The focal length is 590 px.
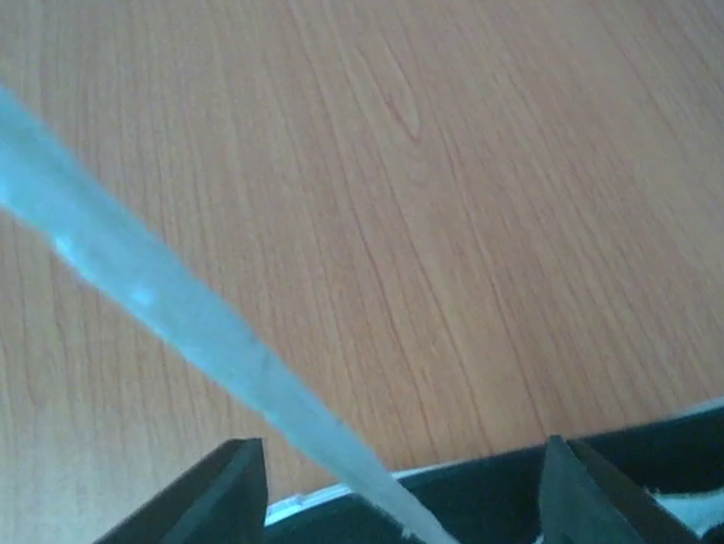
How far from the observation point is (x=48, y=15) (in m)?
0.332

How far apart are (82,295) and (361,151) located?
13.0 centimetres

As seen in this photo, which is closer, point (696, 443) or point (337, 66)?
point (696, 443)

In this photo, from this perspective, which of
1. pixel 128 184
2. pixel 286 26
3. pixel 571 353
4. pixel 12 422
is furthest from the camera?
pixel 286 26

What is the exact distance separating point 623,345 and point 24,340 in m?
0.229

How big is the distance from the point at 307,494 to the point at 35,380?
117mm

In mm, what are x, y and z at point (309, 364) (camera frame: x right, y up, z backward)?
(-19, -34, -216)

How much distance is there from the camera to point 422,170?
247mm

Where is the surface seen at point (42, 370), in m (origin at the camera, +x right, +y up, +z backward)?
(-0.123, -0.038, -0.231)

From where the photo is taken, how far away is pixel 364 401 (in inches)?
8.13

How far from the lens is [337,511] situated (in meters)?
0.165

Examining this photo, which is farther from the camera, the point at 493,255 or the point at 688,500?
the point at 493,255

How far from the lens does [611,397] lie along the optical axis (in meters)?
0.193

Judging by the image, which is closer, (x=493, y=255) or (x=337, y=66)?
(x=493, y=255)

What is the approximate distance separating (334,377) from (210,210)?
9.4cm

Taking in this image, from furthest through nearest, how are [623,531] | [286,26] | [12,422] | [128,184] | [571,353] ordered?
[286,26], [128,184], [12,422], [571,353], [623,531]

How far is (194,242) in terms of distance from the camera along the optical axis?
24.8cm

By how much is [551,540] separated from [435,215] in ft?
0.540

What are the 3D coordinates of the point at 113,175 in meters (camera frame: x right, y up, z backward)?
(-0.113, 0.044, -0.271)

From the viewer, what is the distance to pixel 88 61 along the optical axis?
0.310 m

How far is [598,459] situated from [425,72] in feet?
0.743

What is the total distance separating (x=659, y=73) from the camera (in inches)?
9.91

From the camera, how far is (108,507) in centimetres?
20.4
